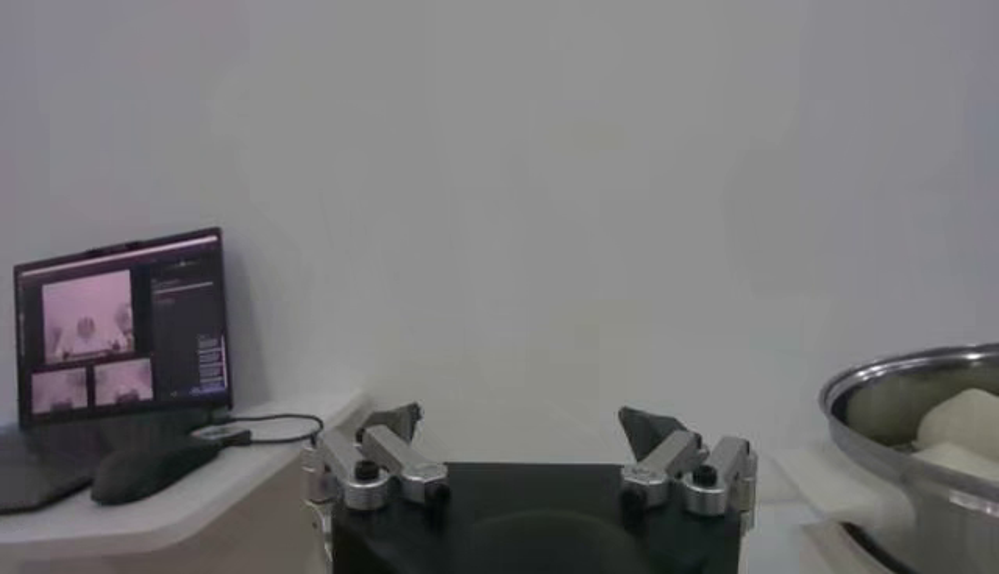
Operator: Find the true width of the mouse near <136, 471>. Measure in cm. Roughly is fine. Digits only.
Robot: 4
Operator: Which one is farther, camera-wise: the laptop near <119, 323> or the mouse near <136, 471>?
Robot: laptop
